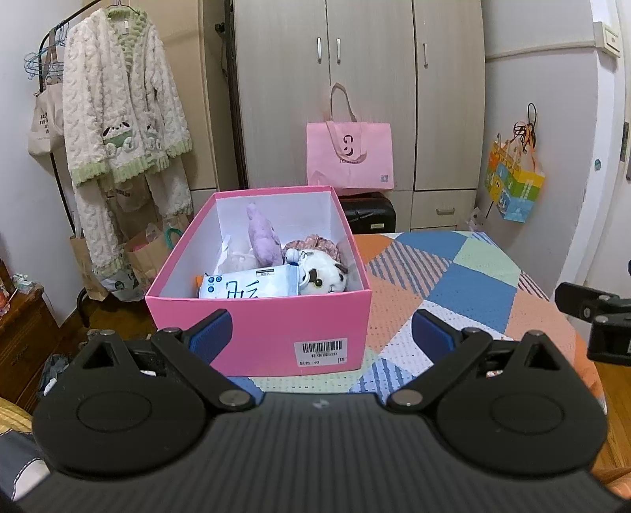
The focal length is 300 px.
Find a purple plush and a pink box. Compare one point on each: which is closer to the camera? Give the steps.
Purple plush: pixel (264, 239), depth ~ 37.8 cm
Pink box: pixel (270, 328), depth ~ 24.9 cm
Compare the depths: 24.9 < 37.8
Answer: pink box
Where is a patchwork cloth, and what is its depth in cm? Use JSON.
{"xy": [454, 275], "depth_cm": 43.5}
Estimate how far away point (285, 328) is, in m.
0.250
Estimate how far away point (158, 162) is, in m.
0.964
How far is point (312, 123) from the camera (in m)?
1.032
